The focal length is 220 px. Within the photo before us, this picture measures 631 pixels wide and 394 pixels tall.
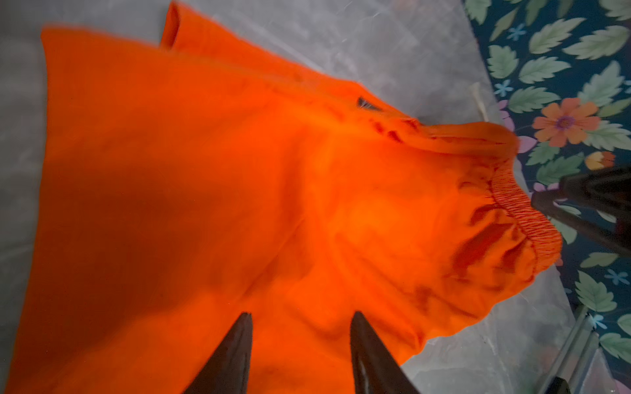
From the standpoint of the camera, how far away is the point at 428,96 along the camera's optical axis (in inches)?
13.86

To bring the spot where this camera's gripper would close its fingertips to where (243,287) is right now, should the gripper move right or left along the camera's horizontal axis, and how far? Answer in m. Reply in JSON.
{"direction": "left", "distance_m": 0.044}

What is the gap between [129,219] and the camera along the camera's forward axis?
0.14 m

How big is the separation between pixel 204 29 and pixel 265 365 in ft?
0.84

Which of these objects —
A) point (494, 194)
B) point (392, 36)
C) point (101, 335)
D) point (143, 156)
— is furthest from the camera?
point (392, 36)

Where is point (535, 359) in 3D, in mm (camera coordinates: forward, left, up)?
(344, -366, -233)

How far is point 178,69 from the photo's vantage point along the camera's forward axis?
0.17 meters

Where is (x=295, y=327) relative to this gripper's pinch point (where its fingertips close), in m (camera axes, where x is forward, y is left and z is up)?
(0.082, 0.005, -0.045)

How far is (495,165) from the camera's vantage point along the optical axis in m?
0.32

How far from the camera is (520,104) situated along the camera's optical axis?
19.50 inches

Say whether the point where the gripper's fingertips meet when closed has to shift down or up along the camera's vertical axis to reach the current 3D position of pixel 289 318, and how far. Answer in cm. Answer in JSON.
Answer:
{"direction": "down", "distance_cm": 3.8}

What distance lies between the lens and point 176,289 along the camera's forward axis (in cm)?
14.8

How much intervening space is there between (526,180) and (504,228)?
346 mm

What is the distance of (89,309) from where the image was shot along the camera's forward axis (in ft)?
0.42

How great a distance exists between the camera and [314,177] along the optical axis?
201 mm

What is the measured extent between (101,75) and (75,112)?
3.1 cm

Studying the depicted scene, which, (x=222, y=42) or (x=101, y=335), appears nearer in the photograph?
(x=101, y=335)

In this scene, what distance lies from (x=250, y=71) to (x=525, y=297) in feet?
1.72

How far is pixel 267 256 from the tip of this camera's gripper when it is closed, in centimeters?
8.7

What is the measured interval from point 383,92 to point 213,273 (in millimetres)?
292

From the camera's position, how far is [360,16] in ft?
1.02

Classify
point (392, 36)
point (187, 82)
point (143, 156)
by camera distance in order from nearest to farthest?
point (143, 156) → point (187, 82) → point (392, 36)

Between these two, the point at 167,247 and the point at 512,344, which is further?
the point at 512,344

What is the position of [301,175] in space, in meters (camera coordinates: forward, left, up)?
(0.194, 0.002, 0.020)

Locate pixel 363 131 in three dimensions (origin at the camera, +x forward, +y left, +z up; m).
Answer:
(0.249, -0.069, 0.072)

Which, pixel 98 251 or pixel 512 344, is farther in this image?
pixel 512 344

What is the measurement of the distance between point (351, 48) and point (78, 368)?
37.2 centimetres
